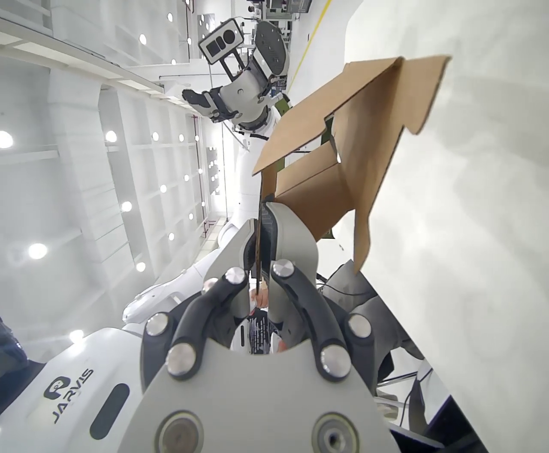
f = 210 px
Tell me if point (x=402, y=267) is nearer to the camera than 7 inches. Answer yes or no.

no

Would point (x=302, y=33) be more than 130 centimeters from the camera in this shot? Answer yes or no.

yes

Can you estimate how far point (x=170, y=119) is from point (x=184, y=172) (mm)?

1403 millimeters

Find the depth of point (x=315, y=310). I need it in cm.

7.0 centimeters

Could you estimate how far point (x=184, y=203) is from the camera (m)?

5.869 meters

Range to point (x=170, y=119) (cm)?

519.9 centimeters

